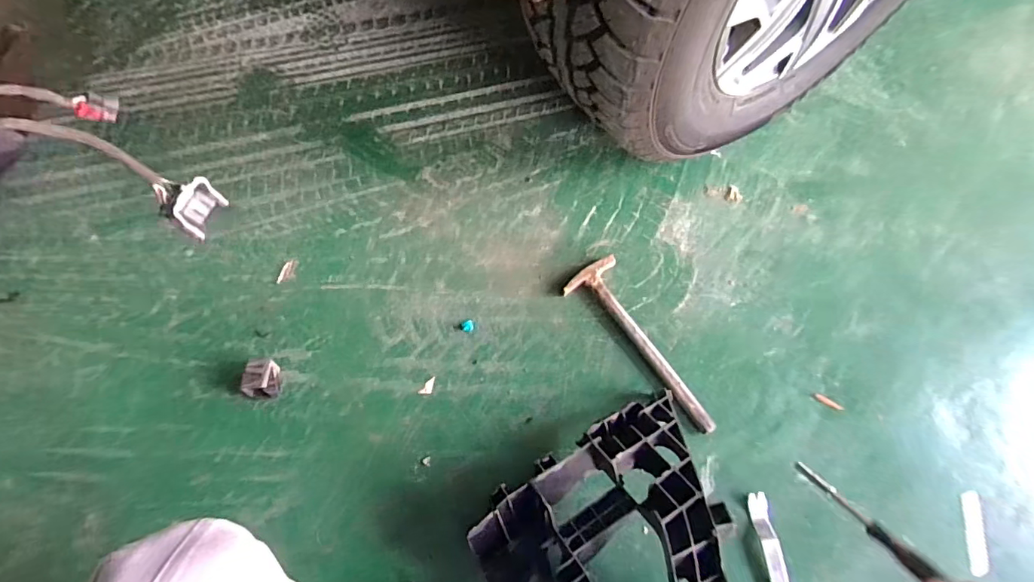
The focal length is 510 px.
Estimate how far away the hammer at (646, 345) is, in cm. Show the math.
Edge pixels: (597, 259), (703, 433)
Real size across the view ≈ 31.3 cm
Size in pixels = √((703 − 597)² + (433 − 259)²) = 204 px
Distance = focal length × real size / size in pixels = 510 × 31.3 / 204 = 78.2 cm
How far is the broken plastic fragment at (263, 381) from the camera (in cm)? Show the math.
Edge pixels: (240, 380), (282, 380)
Real size across the view ≈ 6.1 cm
Size in pixels = 282 − 240 = 42 px
Distance = focal length × real size / size in pixels = 510 × 6.1 / 42 = 74.1 cm
